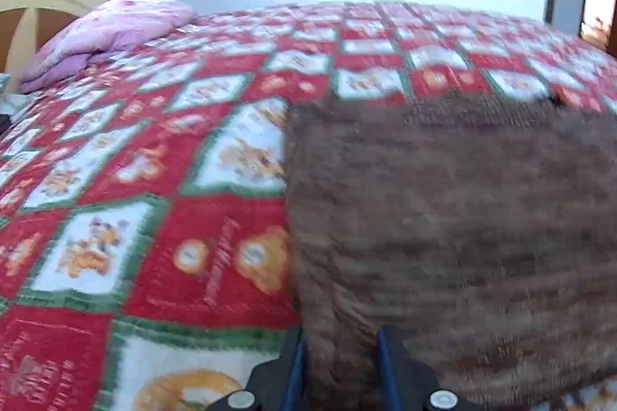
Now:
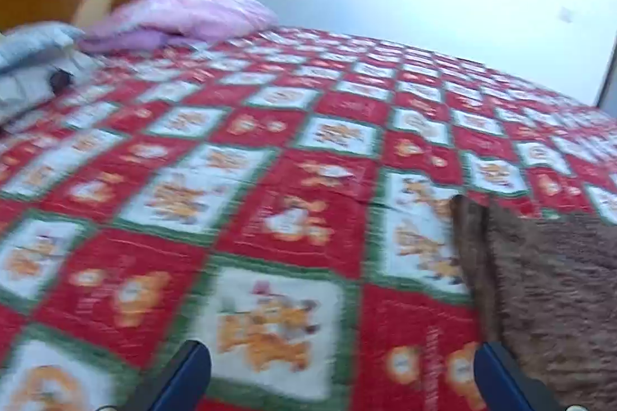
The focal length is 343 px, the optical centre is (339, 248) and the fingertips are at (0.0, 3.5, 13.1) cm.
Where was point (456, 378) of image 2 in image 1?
[245, 262]
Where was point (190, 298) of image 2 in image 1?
[49, 243]
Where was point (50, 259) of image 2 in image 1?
out of view
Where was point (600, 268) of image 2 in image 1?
[469, 130]
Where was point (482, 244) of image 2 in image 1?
[300, 136]
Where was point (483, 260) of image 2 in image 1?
[298, 150]
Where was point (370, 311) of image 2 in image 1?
[172, 218]
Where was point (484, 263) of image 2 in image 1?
[299, 152]
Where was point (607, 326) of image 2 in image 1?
[474, 182]
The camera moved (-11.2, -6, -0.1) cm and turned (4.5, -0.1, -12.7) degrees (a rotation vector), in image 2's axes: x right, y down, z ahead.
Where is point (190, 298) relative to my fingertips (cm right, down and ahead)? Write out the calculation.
Match in image 1: (49, 243)
Lens distortion: too large to triangulate
Depth by eye ≈ 17.3 cm
Right of the camera ≈ -8.1 cm
Down from the camera ≈ 2.7 cm
From the fingertips = (right, down, depth) - fingertips = (-8.1, 2.7, 17.3) - (0.0, 3.5, 13.1) = (-8.1, -0.8, 4.2) cm
Between the fingers? no
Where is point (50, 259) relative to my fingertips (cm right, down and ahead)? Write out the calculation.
Match in image 1: out of view, so can't triangulate
Depth by eye ≈ 17.2 cm
Right of the camera ≈ -19.7 cm
Down from the camera ≈ 0.7 cm
From the fingertips = (right, down, depth) - fingertips = (-19.7, 0.7, 17.2) - (0.0, 3.5, 13.1) = (-19.7, -2.8, 4.1) cm
Between the fingers? no
